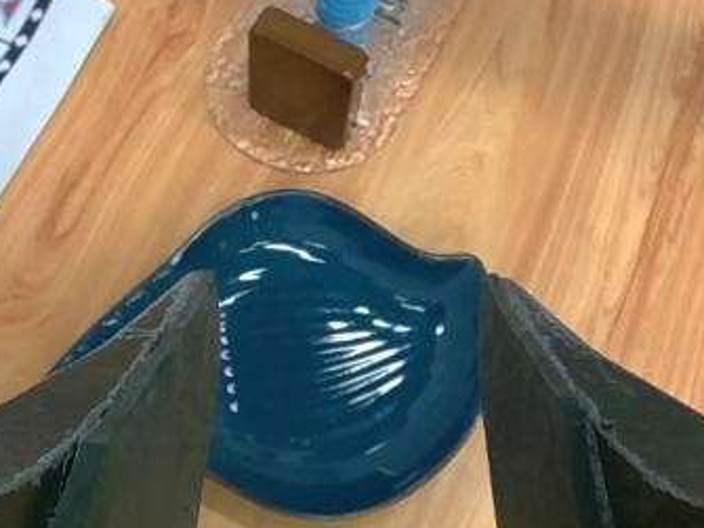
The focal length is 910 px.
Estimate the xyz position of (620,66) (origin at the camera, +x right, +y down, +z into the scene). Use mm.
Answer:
(165, -122, 550)

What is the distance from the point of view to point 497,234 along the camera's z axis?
50.3cm

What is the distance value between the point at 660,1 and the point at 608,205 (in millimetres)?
155

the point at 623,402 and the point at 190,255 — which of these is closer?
the point at 623,402

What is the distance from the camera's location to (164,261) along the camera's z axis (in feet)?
1.478

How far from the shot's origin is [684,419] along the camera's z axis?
0.091 meters

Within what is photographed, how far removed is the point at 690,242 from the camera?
1.679 ft

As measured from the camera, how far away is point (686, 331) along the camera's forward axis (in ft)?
1.618

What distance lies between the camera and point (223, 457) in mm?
420

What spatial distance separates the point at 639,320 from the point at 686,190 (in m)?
0.088

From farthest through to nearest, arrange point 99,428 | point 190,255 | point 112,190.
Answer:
point 112,190
point 190,255
point 99,428

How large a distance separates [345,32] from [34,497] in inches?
16.59

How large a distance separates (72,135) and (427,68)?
0.208m

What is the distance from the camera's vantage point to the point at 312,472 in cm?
42.3

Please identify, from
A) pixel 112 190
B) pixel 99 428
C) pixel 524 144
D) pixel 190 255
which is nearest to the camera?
pixel 99 428

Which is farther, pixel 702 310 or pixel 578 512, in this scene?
pixel 702 310

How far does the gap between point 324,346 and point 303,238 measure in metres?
0.055

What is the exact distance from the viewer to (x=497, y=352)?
132 millimetres

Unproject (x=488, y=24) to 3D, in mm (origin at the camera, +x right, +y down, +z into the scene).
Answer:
(84, -149, 552)

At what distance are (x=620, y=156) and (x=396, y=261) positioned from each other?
0.163m

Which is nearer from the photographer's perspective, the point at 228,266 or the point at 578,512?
the point at 578,512

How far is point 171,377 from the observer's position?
10.6cm

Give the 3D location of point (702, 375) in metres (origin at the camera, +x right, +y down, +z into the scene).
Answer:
(0.186, 0.058, 0.486)
